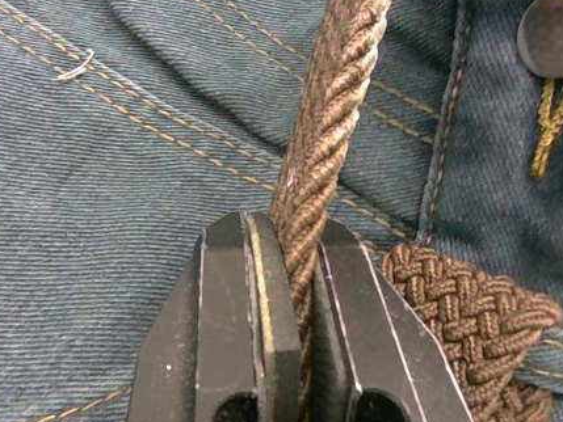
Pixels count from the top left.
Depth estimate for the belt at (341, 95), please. approx. 7.2 cm
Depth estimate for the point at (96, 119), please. approx. 10.6 cm
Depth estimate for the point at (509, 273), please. approx. 9.5 cm
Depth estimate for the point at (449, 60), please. approx. 10.5 cm
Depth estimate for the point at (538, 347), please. approx. 8.5 cm
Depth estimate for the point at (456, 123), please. approx. 10.1 cm
